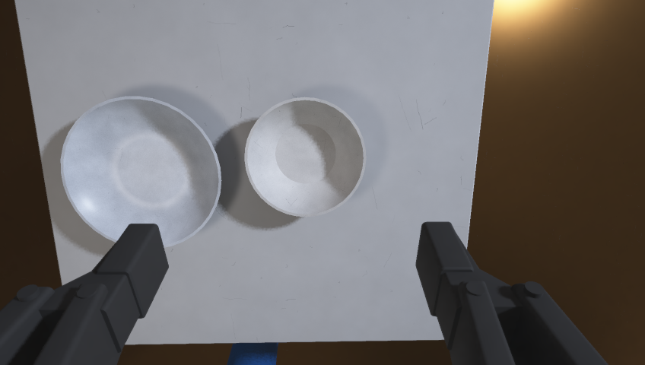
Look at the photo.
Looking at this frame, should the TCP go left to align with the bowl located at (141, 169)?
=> Yes
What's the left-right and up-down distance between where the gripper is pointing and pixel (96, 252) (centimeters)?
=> Left 25.8 cm, down 22.3 cm
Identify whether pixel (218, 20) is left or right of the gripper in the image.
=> Left
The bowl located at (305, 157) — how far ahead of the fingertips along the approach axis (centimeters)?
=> 29.6 cm
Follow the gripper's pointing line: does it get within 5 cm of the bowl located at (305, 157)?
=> No
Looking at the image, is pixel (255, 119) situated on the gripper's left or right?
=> Left
